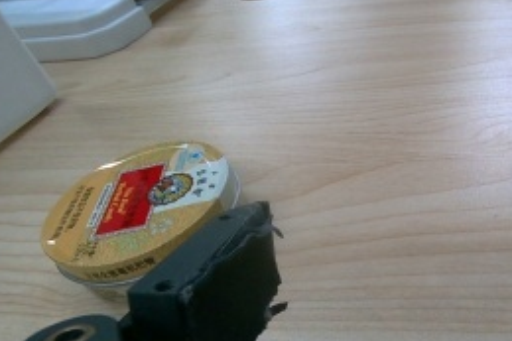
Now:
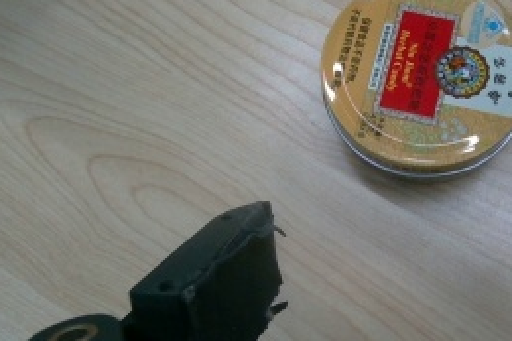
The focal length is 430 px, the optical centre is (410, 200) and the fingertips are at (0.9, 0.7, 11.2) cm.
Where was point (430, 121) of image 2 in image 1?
[141, 227]
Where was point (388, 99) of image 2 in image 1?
[104, 227]
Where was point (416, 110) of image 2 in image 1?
[128, 225]
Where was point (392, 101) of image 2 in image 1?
[107, 227]
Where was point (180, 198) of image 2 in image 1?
out of view
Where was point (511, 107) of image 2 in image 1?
[211, 193]
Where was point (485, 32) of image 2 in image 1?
[189, 161]
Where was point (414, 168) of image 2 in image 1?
[125, 263]
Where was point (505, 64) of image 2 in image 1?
[205, 171]
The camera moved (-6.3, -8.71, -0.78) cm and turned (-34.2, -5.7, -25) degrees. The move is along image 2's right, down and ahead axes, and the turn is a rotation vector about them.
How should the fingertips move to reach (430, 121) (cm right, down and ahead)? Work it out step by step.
Same point in image 1: (141, 227)
Lens distortion: small
Corrected for the turn = (141, 227) rotated by (34.2, 5.7, 25) degrees = (218, -180)
Parallax in y = -180 - 121 = -301 px
Pixels from centre = -180 - 200 = -380 px
Depth = (focal length × move down - pixels from centre × move ahead) / parallax = (430 × (-8.71) - (-380) × (-0.78)) / (-301) = (-3745.3 - 296.4) / (-301) = -4041.7 / (-301) = 13.4 cm
Right of the camera = (x - centre x) × depth / focal length = (430 - 410) × 13.4 / 430 = 0.6 cm
Down from the camera = (y - centre y) × depth / focal length = (121 - 200) × 13.4 / 430 = -2.5 cm
Offset = (right, down, depth) - fingertips = (0.6, -2.5, 13.4) - (0.9, 0.7, 11.2) = (-0.3, -3.2, 2.2) cm
Would closing now pinch that exact spot? no
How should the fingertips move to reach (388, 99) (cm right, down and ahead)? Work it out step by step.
Same point in image 1: (104, 227)
Lens distortion: small
Corrected for the turn = (104, 227) rotated by (34.2, 5.7, 25) degrees = (178, -200)
Parallax in y = -200 - 99 = -299 px
Pixels from centre = -200 - 200 = -400 px
Depth = (focal length × move down - pixels from centre × move ahead) / parallax = (430 × (-8.71) - (-400) × (-0.78)) / (-299) = (-3745.3 - 312) / (-299) = -4057.3 / (-299) = 13.6 cm
Right of the camera = (x - centre x) × depth / focal length = (388 - 410) × 13.6 / 430 = -0.7 cm
Down from the camera = (y - centre y) × depth / focal length = (99 - 200) × 13.6 / 430 = -3.2 cm
Offset = (right, down, depth) - fingertips = (-0.7, -3.2, 13.6) - (0.9, 0.7, 11.2) = (-1.6, -3.9, 2.4) cm
Would closing now pinch that exact spot? no
